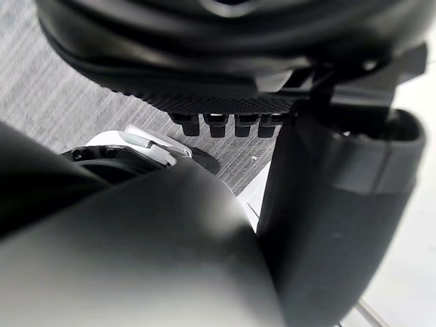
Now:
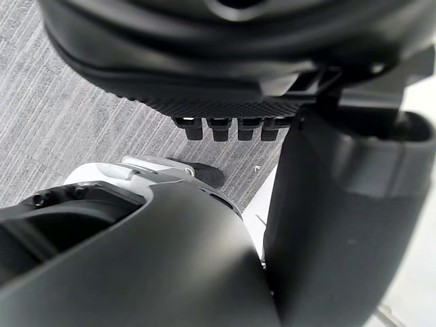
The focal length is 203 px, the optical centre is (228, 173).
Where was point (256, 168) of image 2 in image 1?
[253, 159]
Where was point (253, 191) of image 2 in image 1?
[247, 181]
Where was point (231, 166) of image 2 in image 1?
[229, 154]
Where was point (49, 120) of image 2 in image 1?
[52, 85]
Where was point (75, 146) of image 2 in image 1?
[77, 114]
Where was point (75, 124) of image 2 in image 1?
[78, 92]
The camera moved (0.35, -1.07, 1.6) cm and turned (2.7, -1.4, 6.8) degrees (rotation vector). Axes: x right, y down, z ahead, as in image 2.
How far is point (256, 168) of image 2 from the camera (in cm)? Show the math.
Match in image 1: (253, 159)
Lens distortion: small
Corrected for the turn = (253, 159) rotated by (-2.7, 1.4, -6.8) degrees = (257, 165)
Parallax in y = 165 - 168 = -3 px, too small to triangulate
Depth by eye ~ 63.2 cm
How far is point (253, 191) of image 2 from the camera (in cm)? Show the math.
Match in image 1: (247, 181)
Lens distortion: small
Corrected for the turn = (247, 181) rotated by (-2.7, 1.4, -6.8) degrees = (253, 188)
Parallax in y = 188 - 191 = -3 px, too small to triangulate
Depth by eye ~ 63.9 cm
